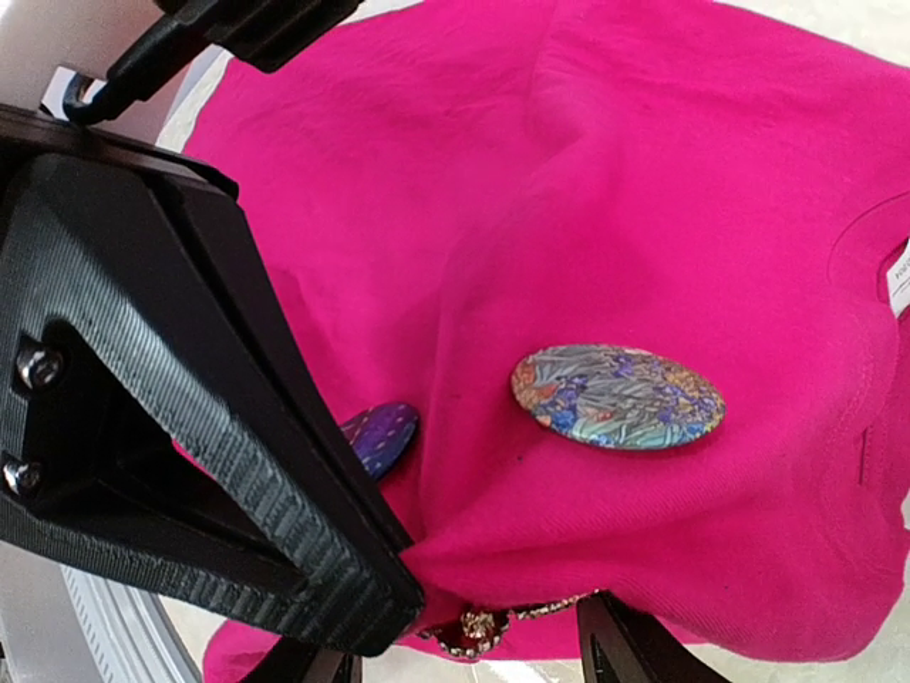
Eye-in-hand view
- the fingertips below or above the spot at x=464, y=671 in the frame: Above
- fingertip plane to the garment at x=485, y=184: 190mm
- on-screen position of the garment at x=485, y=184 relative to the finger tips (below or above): Above
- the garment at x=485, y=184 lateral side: Right
